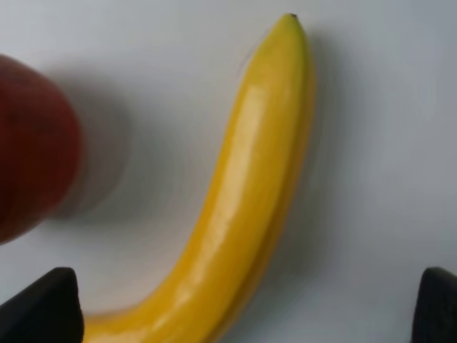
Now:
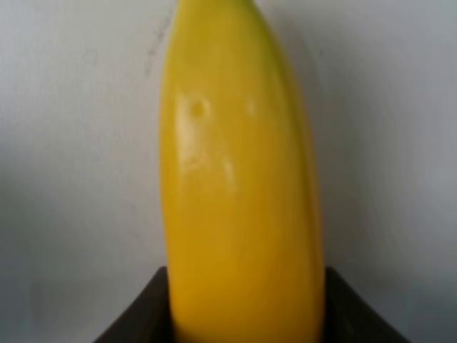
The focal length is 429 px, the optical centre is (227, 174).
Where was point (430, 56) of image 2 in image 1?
[394, 86]
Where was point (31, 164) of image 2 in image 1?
[159, 116]
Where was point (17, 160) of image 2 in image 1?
[152, 113]
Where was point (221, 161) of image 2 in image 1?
[262, 121]
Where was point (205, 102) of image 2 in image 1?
[259, 91]
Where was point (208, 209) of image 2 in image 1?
[252, 144]
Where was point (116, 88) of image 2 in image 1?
[212, 81]
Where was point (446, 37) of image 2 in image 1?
[405, 76]
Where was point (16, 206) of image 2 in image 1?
[147, 139]
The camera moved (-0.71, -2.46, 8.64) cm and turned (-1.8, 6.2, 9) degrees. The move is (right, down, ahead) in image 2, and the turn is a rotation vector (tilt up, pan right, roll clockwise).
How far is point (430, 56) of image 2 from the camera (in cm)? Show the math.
Same point in image 1: (394, 86)
Lens distortion: small
Without the rotation = (394, 86) rotated by (1.8, -6.2, -9) degrees = (328, 54)
Disparity in x = 328 - 430 = -102 px
Pixels from centre = 328 - 227 = 101 px
Depth = (focal length * move right - pixels from centre * move ahead) / disparity = (429 * (-0.71) - 101 * 8.64) / (-102) = (-304.59 - 872.64) / (-102) = -1177.23 / (-102) = 11.5 cm
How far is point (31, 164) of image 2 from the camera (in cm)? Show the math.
Same point in image 1: (159, 116)
Lens distortion: small
Without the rotation = (159, 116) rotated by (1.8, -6.2, -9) degrees = (101, 116)
Disparity in x = 101 - 31 = 70 px
Pixels from centre = 101 - 227 = -126 px
Depth = (focal length * move right - pixels from centre * move ahead) / disparity = (429 * (-0.71) - (-126) * 8.64) / 70 = (-304.59 - (-1088.64)) / 70 = 784.05 / 70 = 11.2 cm
